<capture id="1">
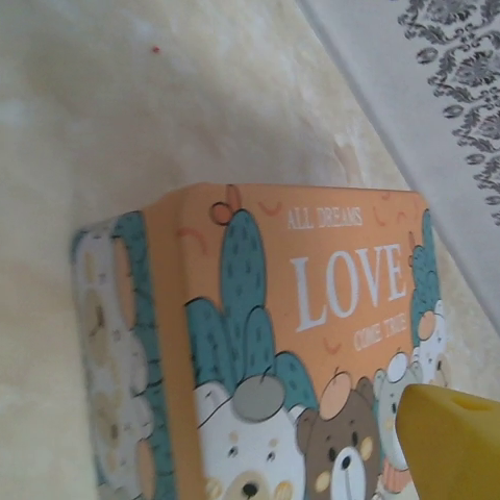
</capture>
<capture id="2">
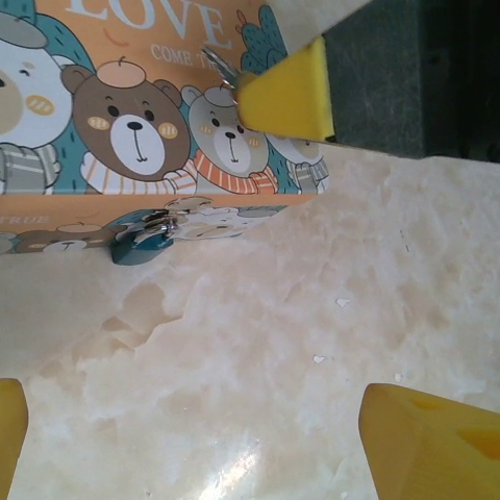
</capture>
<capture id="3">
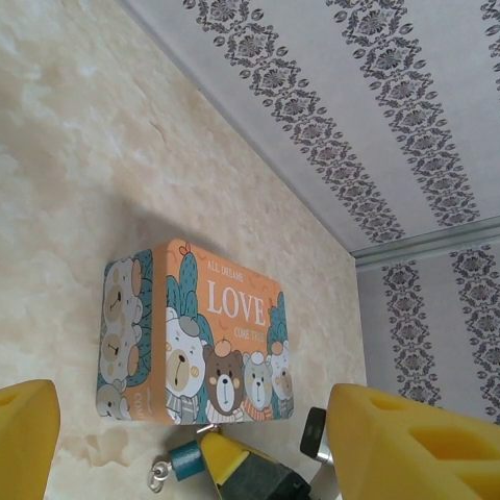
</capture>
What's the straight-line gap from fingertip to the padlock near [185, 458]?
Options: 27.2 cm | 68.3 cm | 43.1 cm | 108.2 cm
27.2 cm
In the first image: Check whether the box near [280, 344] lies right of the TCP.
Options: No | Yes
Yes
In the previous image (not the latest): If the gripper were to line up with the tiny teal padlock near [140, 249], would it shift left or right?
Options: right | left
left
